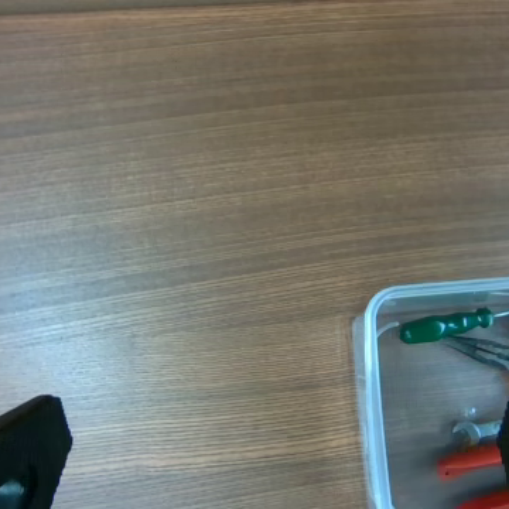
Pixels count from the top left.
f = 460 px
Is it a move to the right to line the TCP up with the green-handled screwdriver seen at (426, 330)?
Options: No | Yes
Yes
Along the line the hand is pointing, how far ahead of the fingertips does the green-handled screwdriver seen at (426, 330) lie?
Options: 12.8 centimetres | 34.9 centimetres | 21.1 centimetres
21.1 centimetres
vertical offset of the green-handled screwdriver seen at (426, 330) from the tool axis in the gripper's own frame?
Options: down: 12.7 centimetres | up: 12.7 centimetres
down: 12.7 centimetres
